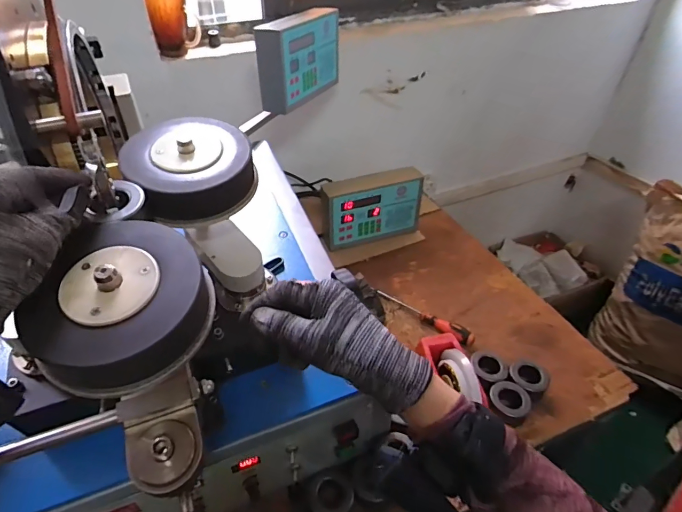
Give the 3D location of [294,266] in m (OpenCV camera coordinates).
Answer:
(-0.072, 0.016, 0.622)

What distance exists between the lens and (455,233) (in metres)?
1.02

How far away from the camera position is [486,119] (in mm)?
1329

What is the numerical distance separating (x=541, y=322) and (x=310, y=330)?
0.66 m

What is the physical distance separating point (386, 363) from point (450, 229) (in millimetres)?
781

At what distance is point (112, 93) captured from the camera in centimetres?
52.7

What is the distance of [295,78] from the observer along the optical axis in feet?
2.61

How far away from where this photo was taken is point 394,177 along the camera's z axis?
91.0 centimetres

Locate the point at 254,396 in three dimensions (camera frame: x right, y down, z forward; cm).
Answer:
(-10.5, 16.9, 49.3)

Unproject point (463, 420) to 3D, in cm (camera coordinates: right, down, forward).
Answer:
(8.3, 11.3, 28.9)

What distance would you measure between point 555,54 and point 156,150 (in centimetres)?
124.0

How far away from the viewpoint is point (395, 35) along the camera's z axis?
3.327ft

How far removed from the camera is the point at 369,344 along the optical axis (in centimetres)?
29.8

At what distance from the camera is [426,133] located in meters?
1.31

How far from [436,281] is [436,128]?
602 mm

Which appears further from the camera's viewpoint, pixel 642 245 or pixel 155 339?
pixel 642 245

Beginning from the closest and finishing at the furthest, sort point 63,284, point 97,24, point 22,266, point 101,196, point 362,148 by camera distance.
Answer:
1. point 22,266
2. point 63,284
3. point 101,196
4. point 97,24
5. point 362,148

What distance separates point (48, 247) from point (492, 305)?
2.560ft

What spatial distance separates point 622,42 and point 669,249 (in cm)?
59.4

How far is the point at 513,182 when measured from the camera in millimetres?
1427

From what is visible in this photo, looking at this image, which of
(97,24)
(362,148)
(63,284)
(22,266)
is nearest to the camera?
(22,266)

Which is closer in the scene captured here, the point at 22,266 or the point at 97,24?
the point at 22,266
